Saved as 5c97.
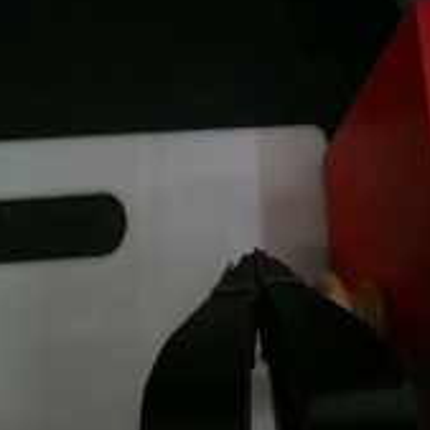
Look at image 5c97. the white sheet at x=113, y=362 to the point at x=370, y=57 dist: 17.5 centimeters
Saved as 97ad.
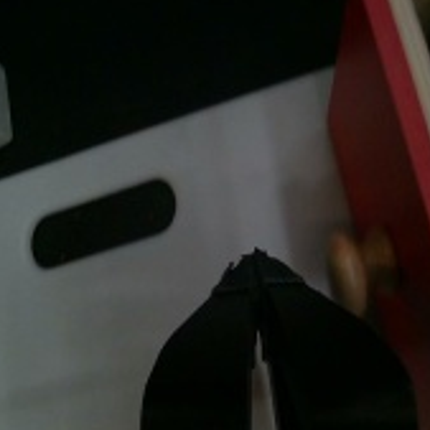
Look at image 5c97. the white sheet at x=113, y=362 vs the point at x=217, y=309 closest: the point at x=217, y=309
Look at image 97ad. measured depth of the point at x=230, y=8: 22.8 centimeters
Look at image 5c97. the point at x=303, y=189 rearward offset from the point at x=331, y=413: 12.6 centimeters
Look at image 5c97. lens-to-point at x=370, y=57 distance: 21.3 centimeters
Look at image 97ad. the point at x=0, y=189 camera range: 23.3 centimeters
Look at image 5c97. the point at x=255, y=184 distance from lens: 19.6 centimeters
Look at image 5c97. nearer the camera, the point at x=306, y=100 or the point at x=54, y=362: the point at x=54, y=362
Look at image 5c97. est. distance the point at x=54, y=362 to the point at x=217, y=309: 10.8 centimeters
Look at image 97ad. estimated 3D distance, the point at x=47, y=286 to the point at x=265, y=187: 12.4 centimeters
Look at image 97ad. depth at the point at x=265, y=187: 20.5 centimeters
